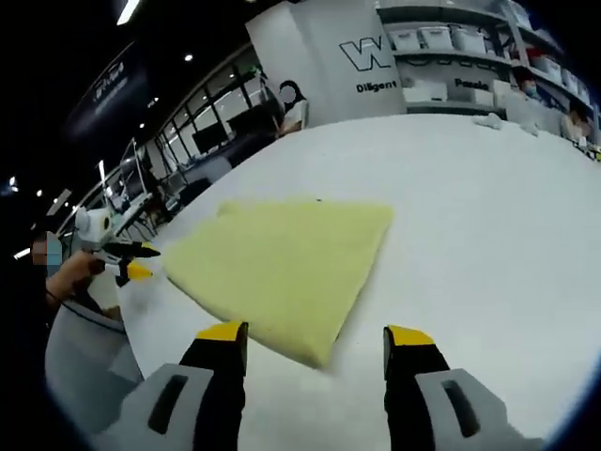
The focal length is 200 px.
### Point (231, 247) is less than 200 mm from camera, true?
nope

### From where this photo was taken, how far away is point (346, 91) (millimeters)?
approx. 2028 mm

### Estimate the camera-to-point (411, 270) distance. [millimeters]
approx. 172 mm

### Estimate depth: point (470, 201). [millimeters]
approx. 208 mm

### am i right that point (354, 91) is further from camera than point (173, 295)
yep

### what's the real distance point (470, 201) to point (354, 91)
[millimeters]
approx. 2545 mm

